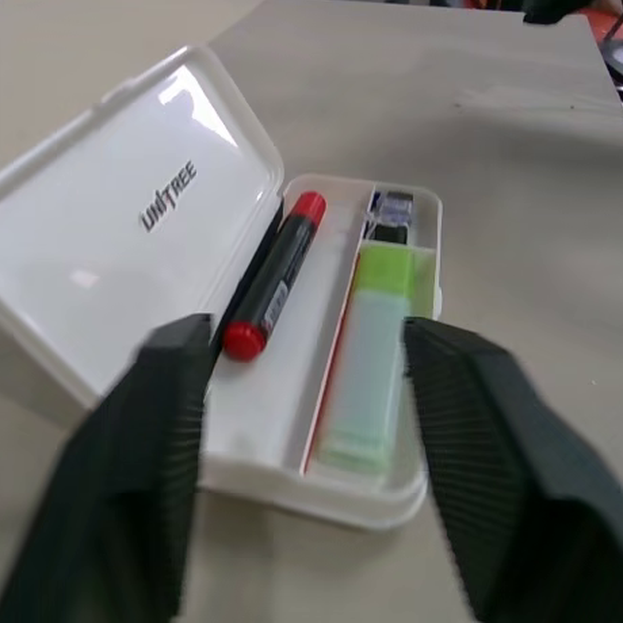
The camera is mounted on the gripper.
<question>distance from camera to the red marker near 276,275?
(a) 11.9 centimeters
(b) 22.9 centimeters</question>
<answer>(b) 22.9 centimeters</answer>
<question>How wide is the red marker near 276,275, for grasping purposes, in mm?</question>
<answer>17 millimeters</answer>
